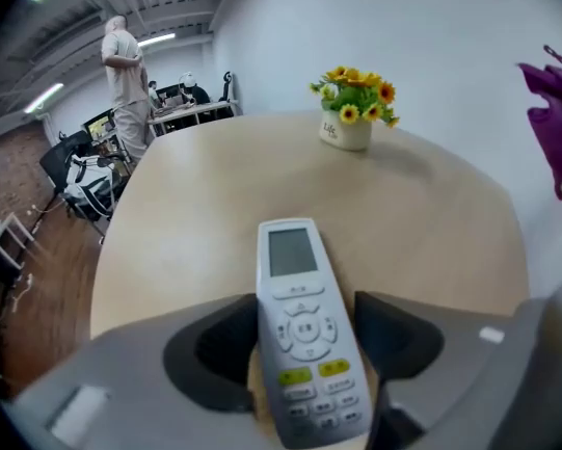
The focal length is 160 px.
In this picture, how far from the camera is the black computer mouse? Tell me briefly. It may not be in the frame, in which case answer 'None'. None
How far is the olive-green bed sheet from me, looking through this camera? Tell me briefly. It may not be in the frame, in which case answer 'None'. None
